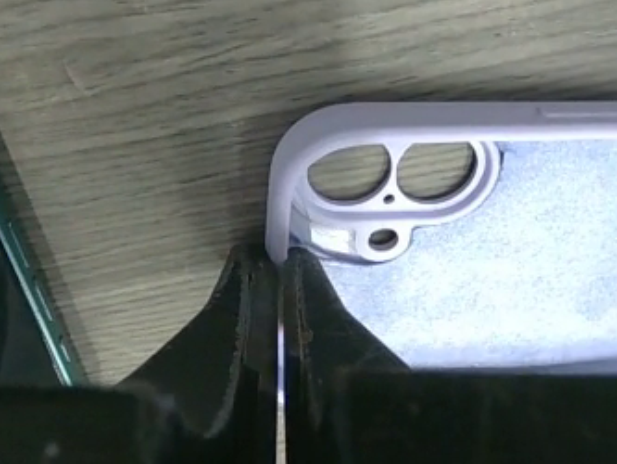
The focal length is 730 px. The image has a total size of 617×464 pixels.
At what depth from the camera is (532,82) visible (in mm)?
136

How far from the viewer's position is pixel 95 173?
0.439 feet

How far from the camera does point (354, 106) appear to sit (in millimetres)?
131

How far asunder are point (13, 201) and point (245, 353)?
2.69 inches

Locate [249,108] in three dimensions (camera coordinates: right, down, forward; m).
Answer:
(-0.011, -0.022, 0.130)

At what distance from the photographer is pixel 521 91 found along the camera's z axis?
13.7 centimetres

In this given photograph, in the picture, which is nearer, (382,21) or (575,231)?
(382,21)

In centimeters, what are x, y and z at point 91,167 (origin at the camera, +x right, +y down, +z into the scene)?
(-4.0, -1.2, 13.3)

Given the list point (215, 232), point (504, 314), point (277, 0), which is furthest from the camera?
point (504, 314)

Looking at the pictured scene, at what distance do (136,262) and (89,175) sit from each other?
23 millimetres

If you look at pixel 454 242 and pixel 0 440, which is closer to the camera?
pixel 0 440

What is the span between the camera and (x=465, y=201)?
0.148 m

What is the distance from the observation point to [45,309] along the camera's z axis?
14.3 centimetres

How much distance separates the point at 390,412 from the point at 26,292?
11.8cm

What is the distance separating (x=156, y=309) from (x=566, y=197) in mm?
89

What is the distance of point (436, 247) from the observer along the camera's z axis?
155mm

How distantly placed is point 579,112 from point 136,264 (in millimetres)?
92

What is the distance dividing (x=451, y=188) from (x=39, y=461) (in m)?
0.124

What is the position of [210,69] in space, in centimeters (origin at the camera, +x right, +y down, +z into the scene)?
(-1.7, -2.8, 12.4)

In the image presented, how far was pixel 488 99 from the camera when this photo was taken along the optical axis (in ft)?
0.449

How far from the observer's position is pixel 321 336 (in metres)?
0.095

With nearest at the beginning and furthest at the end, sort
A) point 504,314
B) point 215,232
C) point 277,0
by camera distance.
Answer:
point 277,0
point 215,232
point 504,314

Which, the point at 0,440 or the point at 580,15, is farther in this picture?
the point at 580,15
